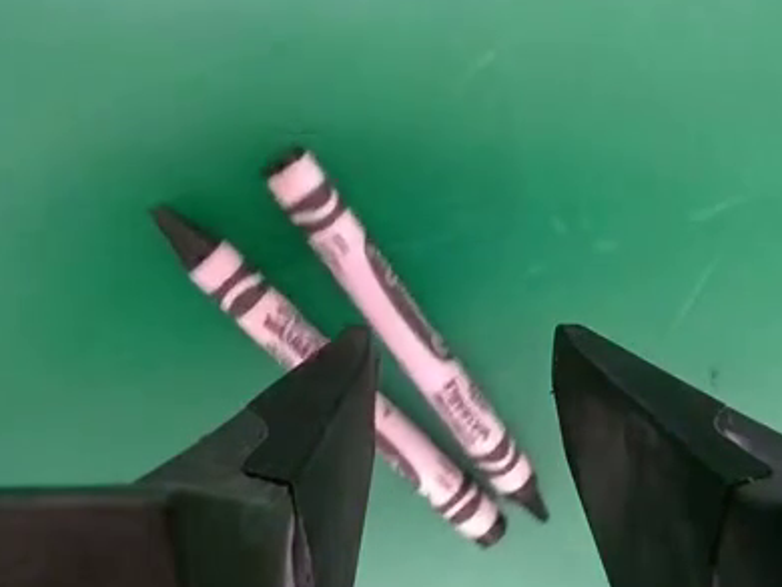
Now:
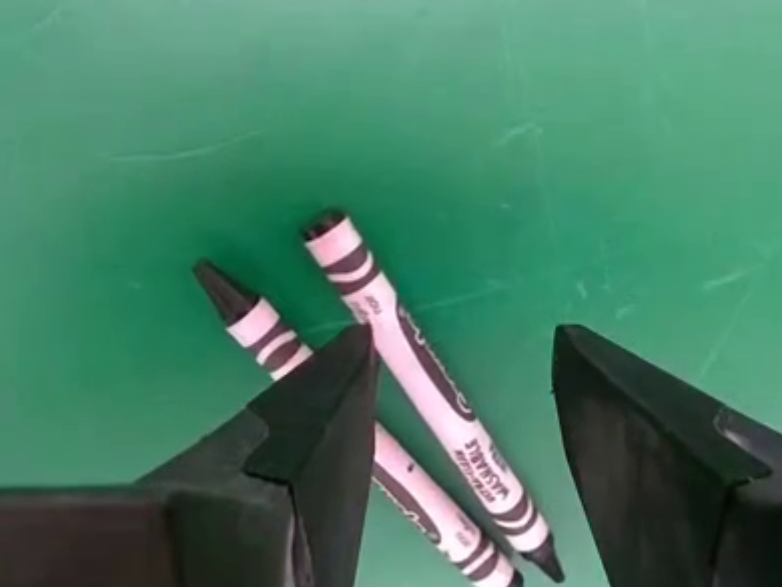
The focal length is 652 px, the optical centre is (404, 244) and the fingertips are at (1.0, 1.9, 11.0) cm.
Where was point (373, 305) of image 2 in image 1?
[341, 245]
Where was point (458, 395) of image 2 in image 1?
[433, 336]
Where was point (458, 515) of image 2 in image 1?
[438, 458]
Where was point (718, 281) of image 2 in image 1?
[702, 214]
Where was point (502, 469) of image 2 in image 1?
[482, 409]
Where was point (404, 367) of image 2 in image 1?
[376, 310]
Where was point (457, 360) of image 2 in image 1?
[432, 300]
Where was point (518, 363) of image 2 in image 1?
[494, 302]
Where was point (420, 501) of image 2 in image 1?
[398, 446]
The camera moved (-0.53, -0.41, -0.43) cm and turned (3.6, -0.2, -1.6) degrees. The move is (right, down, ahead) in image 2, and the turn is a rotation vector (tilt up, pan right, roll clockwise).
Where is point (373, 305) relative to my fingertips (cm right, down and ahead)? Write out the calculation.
Match in image 1: (341, 245)
Lens distortion: small
With the camera's turn undone = (341, 245) rotated by (-3.6, 0.2, 1.6) degrees = (343, 284)
Disparity in x = 343 - 373 = -30 px
Pixels from centre = 343 - 404 = -61 px
Depth = (focal length × move right - pixels from centre × move ahead) / disparity = (652 × (-0.53) - (-61) × (-0.43)) / (-30) = (-345.56 - 26.23) / (-30) = -371.79 / (-30) = 12.4 cm
Right of the camera = (x - centre x) × depth / focal length = (373 - 404) × 12.4 / 652 = -0.6 cm
Down from the camera = (y - centre y) × depth / focal length = (305 - 244) × 12.4 / 652 = 1.2 cm
From the fingertips = (right, down, depth) - fingertips = (-0.6, 1.2, 12.4) - (1.0, 1.9, 11.0) = (-1.6, -0.7, 1.4) cm
Between the fingers? no
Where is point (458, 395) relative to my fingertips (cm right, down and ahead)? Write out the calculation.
Match in image 1: (433, 336)
Lens distortion: small
With the camera's turn undone = (433, 336) rotated by (-3.6, 0.2, 1.6) degrees = (432, 379)
Disparity in x = 432 - 458 = -26 px
Pixels from centre = 432 - 404 = 28 px
Depth = (focal length × move right - pixels from centre × move ahead) / disparity = (652 × (-0.53) - 28 × (-0.43)) / (-26) = (-345.56 - (-12.04)) / (-26) = -333.52 / (-26) = 12.8 cm
Right of the camera = (x - centre x) × depth / focal length = (458 - 404) × 12.8 / 652 = 1.1 cm
Down from the camera = (y - centre y) × depth / focal length = (395 - 244) × 12.8 / 652 = 3.0 cm
From the fingertips = (right, down, depth) - fingertips = (1.1, 3.0, 12.8) - (1.0, 1.9, 11.0) = (0.1, 1.1, 1.8) cm
Between the fingers? maybe
